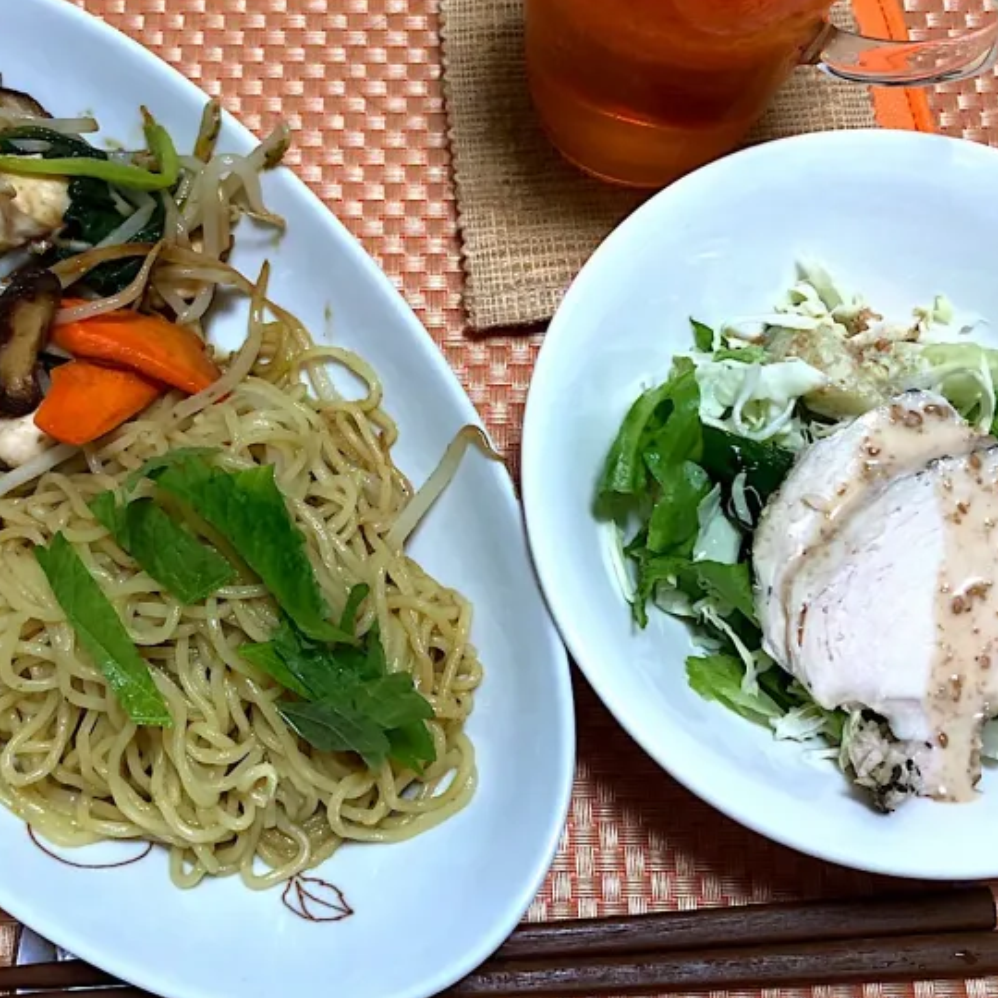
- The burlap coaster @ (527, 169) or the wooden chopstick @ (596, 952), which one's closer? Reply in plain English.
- When the wooden chopstick @ (596, 952) and the burlap coaster @ (527, 169) are compared by distance to the camera, the closer is the wooden chopstick.
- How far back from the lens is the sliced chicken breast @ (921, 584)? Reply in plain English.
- Looking through the camera, the sliced chicken breast @ (921, 584) is about 25.4 cm away.
